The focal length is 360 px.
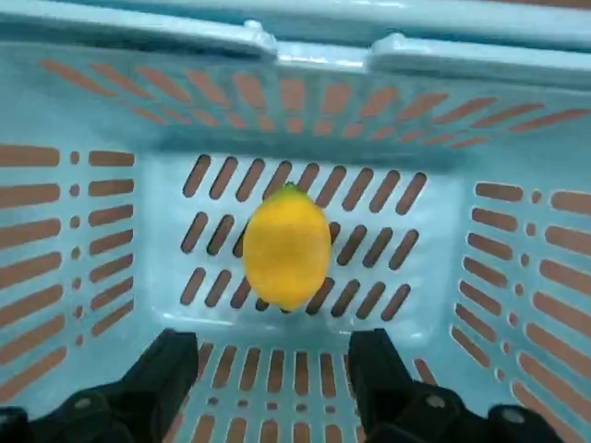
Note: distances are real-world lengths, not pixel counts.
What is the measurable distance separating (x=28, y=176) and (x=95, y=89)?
5.5 centimetres

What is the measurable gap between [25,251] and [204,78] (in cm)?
12.8

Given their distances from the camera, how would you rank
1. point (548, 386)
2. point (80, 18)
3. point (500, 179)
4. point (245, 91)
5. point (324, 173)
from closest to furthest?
point (80, 18), point (245, 91), point (548, 386), point (500, 179), point (324, 173)

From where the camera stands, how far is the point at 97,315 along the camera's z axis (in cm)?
24.0

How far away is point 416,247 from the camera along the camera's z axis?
0.298 meters

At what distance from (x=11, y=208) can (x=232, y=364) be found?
17.5 centimetres

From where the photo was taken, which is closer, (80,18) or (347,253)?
(80,18)

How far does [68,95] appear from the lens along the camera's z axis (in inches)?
6.80

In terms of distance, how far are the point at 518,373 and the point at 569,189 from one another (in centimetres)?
11.2

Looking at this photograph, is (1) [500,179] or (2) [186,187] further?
(2) [186,187]

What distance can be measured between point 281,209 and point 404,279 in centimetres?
12.9

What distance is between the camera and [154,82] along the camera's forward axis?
15.3 centimetres

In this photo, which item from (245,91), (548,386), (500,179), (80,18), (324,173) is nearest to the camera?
(80,18)

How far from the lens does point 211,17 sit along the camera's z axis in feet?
0.361

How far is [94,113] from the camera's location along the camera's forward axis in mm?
201

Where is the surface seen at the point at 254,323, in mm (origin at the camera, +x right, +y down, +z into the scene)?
(-38, 85, 309)

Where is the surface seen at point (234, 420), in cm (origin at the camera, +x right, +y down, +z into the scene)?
(-3.9, 11.9, 21.7)

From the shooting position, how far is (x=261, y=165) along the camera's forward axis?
28.8 cm

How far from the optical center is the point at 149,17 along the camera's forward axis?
0.352 ft

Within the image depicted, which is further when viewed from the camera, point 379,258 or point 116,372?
point 379,258

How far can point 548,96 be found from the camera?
13.1cm

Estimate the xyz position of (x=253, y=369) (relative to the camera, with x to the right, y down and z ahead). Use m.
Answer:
(-0.033, 0.107, 0.264)

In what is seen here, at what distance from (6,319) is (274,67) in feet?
0.568
